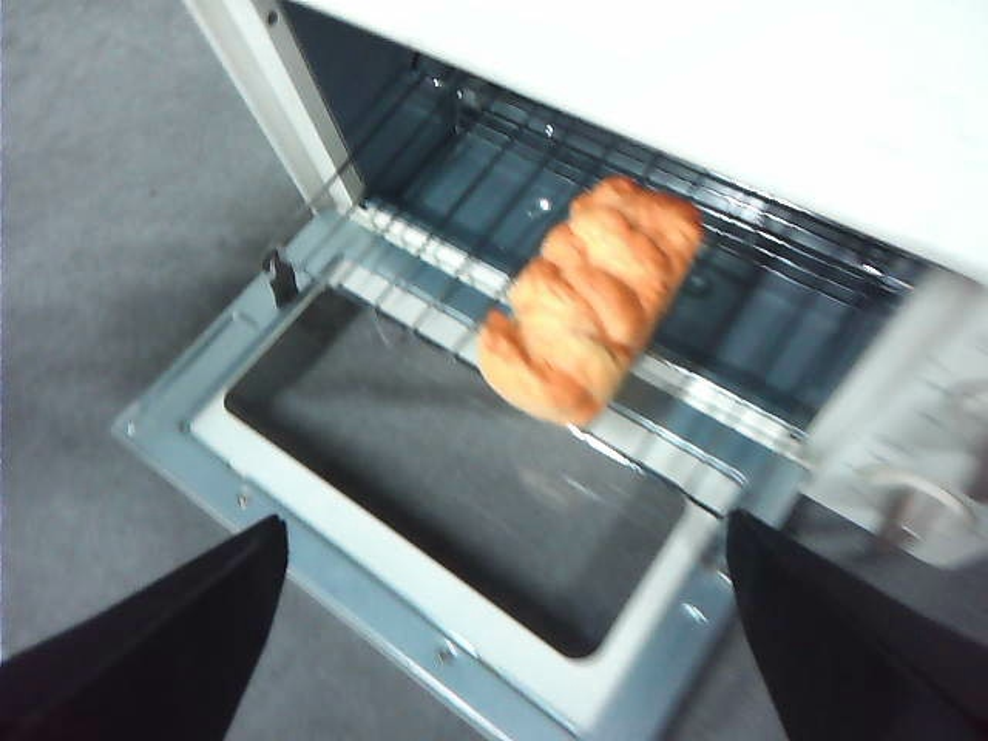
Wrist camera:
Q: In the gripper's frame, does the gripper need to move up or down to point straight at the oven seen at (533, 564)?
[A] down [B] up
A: A
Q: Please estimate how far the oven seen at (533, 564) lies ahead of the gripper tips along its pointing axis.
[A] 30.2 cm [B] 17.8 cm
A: B
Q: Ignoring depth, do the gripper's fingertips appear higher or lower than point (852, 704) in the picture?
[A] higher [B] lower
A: A
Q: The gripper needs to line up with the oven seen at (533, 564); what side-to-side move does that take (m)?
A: Right: 0.013 m
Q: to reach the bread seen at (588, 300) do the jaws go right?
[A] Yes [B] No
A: A
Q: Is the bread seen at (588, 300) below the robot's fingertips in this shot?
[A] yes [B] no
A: B
